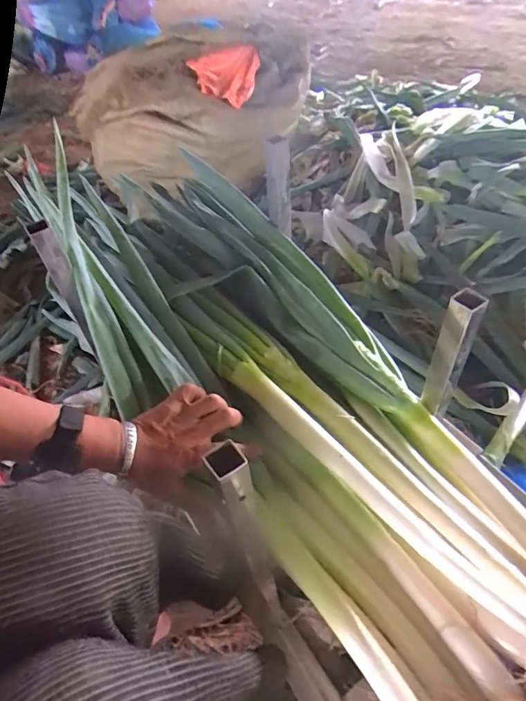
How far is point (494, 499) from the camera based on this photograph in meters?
0.46

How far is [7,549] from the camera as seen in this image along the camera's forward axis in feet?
0.82

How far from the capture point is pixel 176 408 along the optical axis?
47.4 centimetres

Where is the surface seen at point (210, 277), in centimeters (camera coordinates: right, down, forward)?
(-7.6, -10.6, 63.6)

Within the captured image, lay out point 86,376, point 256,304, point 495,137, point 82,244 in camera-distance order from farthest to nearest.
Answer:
point 495,137 → point 86,376 → point 256,304 → point 82,244

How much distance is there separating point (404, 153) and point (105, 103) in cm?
77.8

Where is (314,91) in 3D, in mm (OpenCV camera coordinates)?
(237, -1190, 2002)

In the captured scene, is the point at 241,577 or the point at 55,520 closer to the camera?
the point at 55,520

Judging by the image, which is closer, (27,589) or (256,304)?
(27,589)

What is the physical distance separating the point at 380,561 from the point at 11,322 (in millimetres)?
972

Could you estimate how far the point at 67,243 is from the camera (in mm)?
509

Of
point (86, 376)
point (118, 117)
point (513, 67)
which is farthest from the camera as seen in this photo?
point (513, 67)

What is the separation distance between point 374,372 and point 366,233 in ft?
1.93

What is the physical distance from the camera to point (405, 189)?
1035 mm

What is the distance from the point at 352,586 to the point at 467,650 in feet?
0.36

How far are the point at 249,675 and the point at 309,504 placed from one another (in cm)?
17.8

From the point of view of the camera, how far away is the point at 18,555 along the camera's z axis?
248 millimetres

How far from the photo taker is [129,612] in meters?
0.28

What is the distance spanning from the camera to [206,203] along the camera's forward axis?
742 millimetres

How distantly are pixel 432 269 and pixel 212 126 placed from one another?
0.64 m

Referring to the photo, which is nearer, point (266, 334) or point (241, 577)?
point (241, 577)

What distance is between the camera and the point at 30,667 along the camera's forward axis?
223mm

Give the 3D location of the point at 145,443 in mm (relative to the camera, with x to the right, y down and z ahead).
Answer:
(-121, 96, 450)
